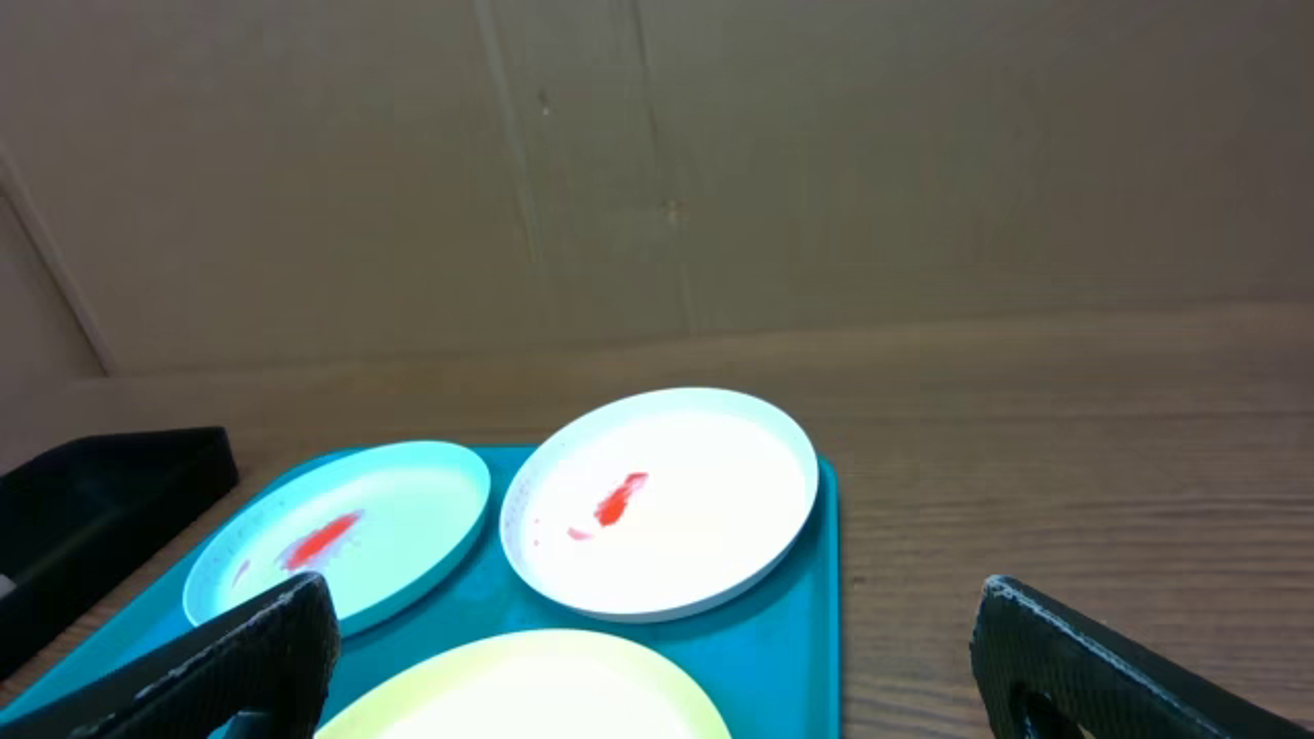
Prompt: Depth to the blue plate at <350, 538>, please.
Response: around 44.1 cm

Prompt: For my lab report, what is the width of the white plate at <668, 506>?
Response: around 18.2 cm

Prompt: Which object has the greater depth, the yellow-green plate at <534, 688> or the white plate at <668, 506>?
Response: the white plate

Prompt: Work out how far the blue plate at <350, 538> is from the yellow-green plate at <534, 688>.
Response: around 20.8 cm

